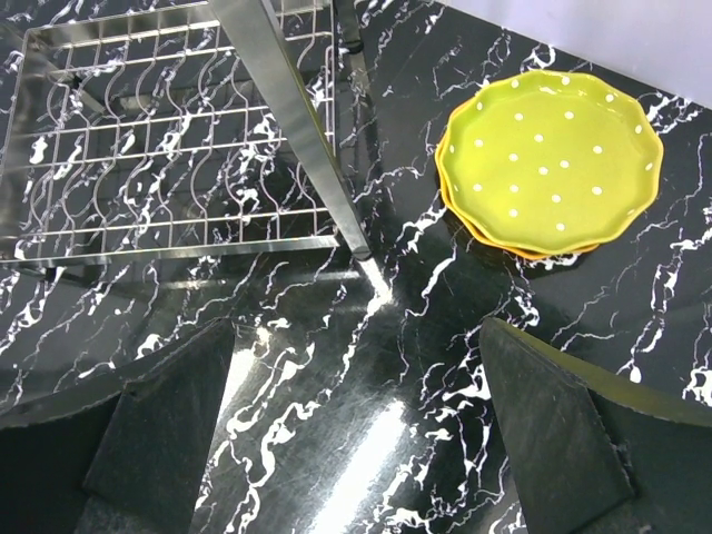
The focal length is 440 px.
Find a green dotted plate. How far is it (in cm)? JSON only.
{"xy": [551, 156], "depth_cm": 41.8}
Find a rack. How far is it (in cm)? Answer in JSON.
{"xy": [199, 145], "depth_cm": 51.7}
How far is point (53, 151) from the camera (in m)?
0.548
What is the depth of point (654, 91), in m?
0.447
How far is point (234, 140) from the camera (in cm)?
51.1
